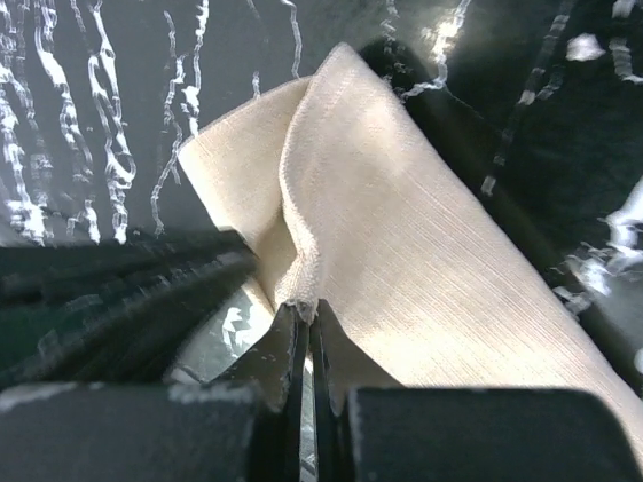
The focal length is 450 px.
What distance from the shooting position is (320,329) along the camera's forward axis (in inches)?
4.29

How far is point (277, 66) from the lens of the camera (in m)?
0.182

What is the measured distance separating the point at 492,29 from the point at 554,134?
0.036m

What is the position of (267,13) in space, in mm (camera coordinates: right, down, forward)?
(-21, -89, 176)

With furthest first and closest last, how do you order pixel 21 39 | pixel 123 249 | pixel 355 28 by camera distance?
pixel 21 39 > pixel 355 28 > pixel 123 249

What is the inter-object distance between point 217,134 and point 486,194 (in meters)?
0.091

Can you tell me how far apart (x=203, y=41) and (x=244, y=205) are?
0.097 metres

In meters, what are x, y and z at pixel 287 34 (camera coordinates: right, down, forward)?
(-0.013, -0.080, 0.175)

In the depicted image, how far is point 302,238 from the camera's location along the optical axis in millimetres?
136

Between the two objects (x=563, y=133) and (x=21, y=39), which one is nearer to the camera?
(x=563, y=133)

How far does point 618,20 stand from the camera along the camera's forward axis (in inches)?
4.63

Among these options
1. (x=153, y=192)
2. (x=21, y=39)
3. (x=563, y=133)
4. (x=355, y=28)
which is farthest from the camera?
(x=21, y=39)

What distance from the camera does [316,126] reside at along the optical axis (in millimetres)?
147

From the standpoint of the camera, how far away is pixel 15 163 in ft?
1.185

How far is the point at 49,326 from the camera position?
8.7 centimetres

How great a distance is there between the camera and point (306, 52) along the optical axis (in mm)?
172

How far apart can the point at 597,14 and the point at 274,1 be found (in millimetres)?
110

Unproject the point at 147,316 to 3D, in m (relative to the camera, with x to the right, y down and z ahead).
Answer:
(-0.040, 0.017, 0.102)

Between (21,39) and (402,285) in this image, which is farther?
(21,39)

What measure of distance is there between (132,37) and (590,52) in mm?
204

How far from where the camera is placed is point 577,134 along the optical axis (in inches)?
5.19

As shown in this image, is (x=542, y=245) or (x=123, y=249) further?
(x=542, y=245)

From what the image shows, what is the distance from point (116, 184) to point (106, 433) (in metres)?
0.284
